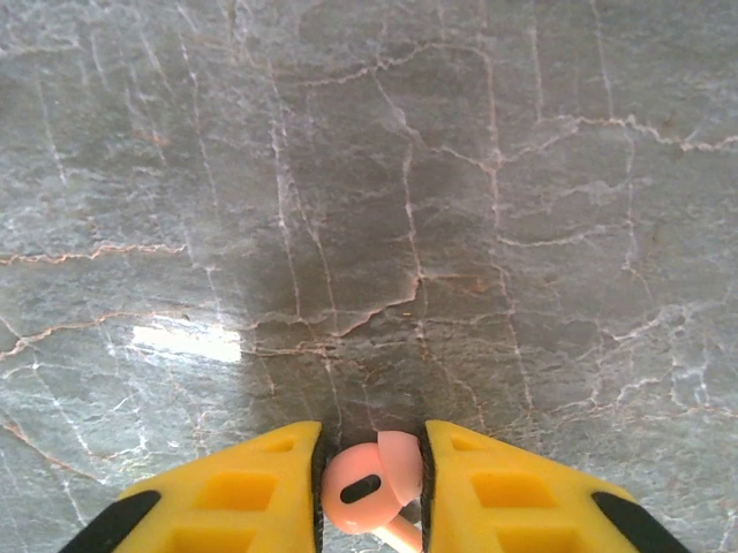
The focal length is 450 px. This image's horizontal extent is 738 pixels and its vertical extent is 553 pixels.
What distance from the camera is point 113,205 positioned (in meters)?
0.077

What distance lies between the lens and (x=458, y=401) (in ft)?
0.294

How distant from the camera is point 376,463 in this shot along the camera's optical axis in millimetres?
88

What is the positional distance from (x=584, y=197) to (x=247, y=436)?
79 millimetres

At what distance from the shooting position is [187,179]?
0.075 m

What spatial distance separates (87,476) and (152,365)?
3.5cm

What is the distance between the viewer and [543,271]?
0.080 m

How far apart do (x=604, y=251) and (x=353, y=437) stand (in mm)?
60

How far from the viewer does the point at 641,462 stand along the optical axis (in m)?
0.094

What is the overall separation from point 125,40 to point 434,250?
59 mm

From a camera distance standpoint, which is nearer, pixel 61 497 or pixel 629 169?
pixel 629 169

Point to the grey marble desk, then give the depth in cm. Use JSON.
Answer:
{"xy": [381, 207], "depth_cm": 7.6}

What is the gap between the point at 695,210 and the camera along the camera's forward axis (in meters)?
0.075

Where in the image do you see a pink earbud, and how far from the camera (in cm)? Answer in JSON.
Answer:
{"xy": [367, 490], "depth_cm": 8.7}

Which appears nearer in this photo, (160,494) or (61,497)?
(160,494)

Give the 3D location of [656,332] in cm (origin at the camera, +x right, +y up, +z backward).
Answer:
(5.3, -1.1, -8.3)

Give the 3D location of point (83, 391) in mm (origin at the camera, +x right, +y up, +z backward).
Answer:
(-59, -24, -90)

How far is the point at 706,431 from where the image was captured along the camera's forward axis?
0.091 meters
